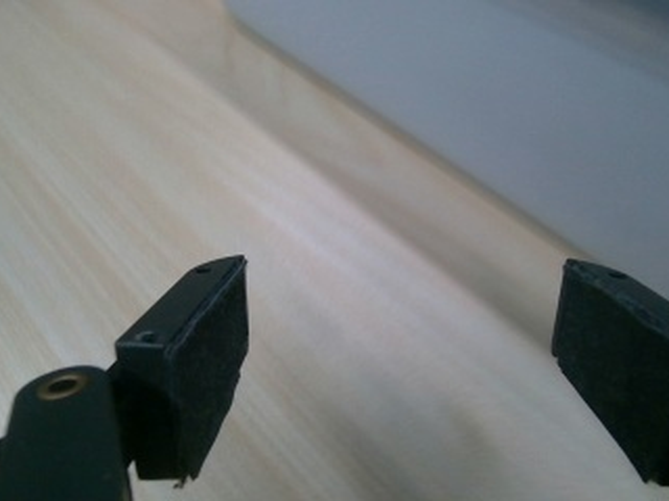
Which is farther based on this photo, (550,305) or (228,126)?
(228,126)

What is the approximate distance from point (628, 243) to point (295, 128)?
0.466 ft

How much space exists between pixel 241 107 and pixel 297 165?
4.8cm

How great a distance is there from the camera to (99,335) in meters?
0.152

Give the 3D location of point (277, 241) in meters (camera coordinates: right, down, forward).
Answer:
(-0.021, -0.004, 0.172)

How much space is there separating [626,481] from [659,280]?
0.071m

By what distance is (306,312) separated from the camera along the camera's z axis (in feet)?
0.507

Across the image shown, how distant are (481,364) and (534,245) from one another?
0.053m

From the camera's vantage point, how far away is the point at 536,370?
13.9 cm

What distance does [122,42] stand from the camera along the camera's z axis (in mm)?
252

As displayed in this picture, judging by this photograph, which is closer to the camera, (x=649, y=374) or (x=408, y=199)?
(x=649, y=374)

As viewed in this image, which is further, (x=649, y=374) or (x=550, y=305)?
(x=550, y=305)

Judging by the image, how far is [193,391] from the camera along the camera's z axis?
72mm

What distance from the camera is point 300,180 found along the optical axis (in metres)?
0.188

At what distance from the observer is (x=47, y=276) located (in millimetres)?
166

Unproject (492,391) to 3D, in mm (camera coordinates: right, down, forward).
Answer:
(48, 43, 136)

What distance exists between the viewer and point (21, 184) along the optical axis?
0.193m
